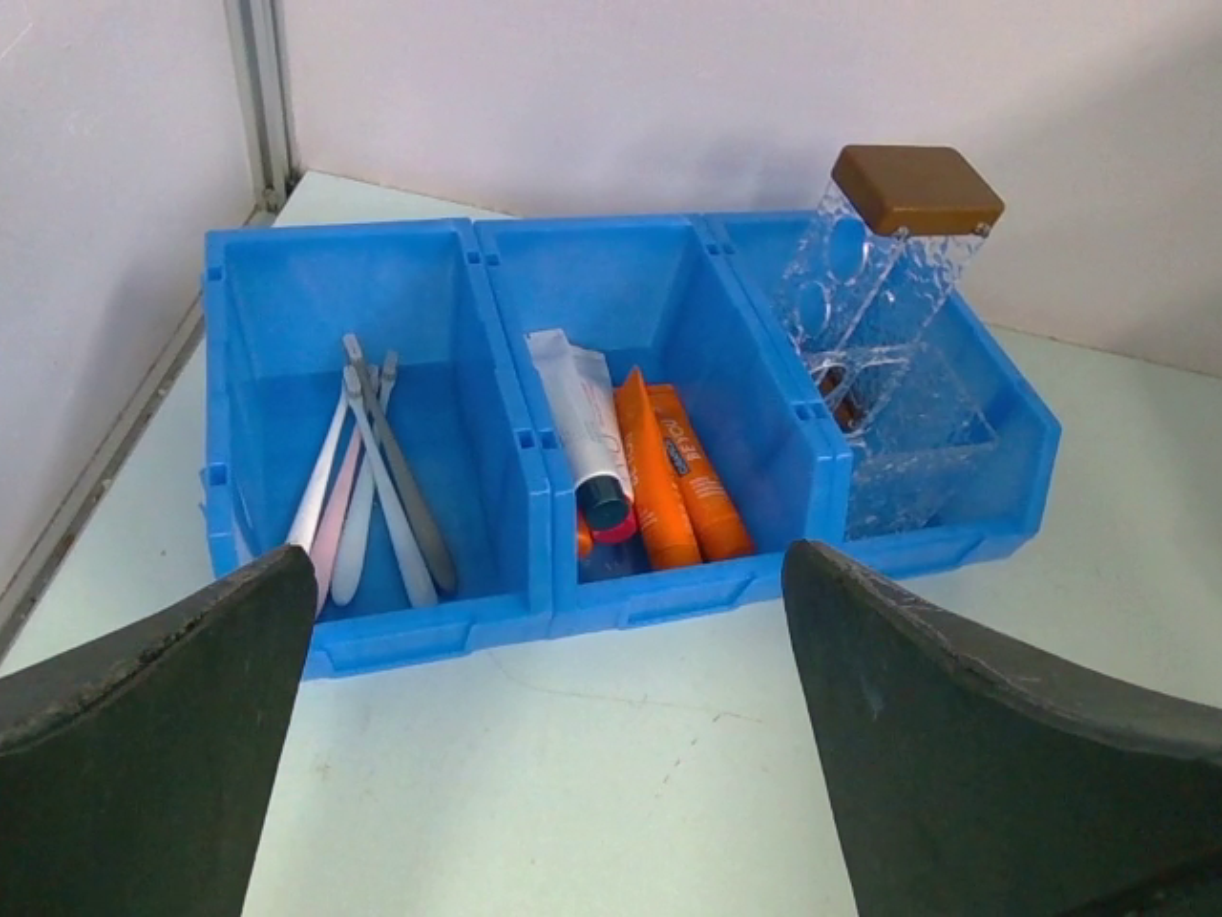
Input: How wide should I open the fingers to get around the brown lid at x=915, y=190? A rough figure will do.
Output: Close to 8 cm.
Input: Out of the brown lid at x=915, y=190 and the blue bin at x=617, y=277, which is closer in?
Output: The brown lid sits closer.
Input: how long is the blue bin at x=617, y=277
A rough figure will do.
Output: Best guess, 25 cm.
